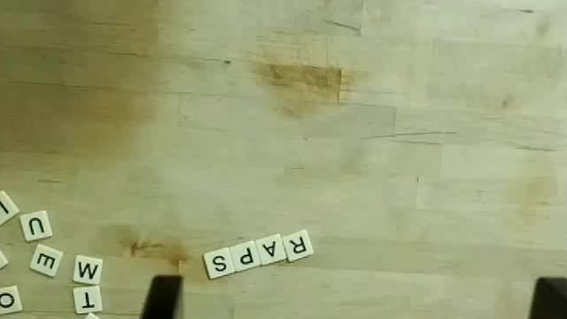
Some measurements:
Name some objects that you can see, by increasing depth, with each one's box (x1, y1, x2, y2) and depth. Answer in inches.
- white letter tile: [19, 210, 53, 242], 17.7 in
- white letter tile: [29, 244, 63, 278], 17.8 in
- white letter tile: [256, 234, 287, 266], 17.8 in
- white letter tile: [283, 230, 315, 262], 17.8 in
- white letter tile: [230, 241, 260, 273], 17.9 in
- white letter tile: [73, 255, 103, 285], 17.9 in
- white letter tile: [203, 248, 235, 280], 17.9 in
- white letter tile: [73, 286, 103, 315], 18.0 in

